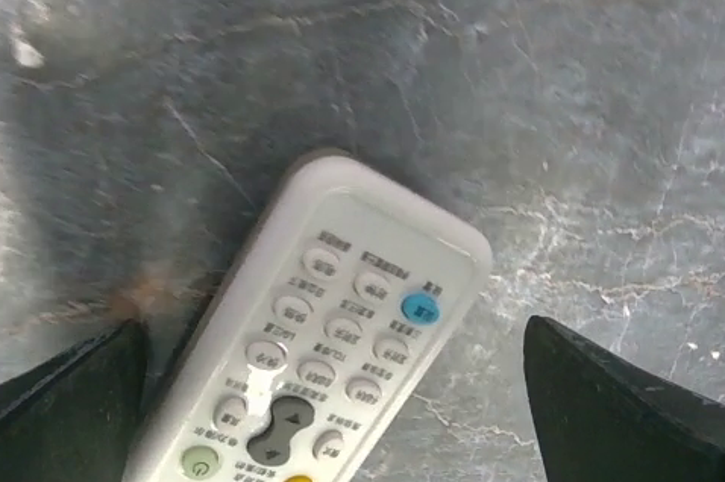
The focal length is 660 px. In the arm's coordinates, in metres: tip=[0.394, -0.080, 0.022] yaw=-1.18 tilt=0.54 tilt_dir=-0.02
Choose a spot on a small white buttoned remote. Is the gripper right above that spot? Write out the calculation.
Small white buttoned remote: at (355, 282)
Spot straight below the gripper: (332, 335)
Gap right in the image ≈ 0.002 m
Gap up in the image ≈ 0.018 m
Image right, in the arm's axes = (cos(yaw), sin(yaw)) = (cos(-1.18), sin(-1.18)) = (0.381, -0.925)
Image up, in the arm's axes = (-sin(yaw), cos(yaw)) = (0.925, 0.381)
Move = gap right × image right + gap up × image up = 0.002 × (0.381, -0.925) + 0.018 × (0.925, 0.381) = (0.017, 0.005) m
Goal = tip + move = (0.394, -0.080) + (0.017, 0.005) = (0.411, -0.075) m
Distance to move = √(0.017² + 0.005²) = 0.018 m
Lined up (within 0.02 m)? 0.018 < 0.02, so yes
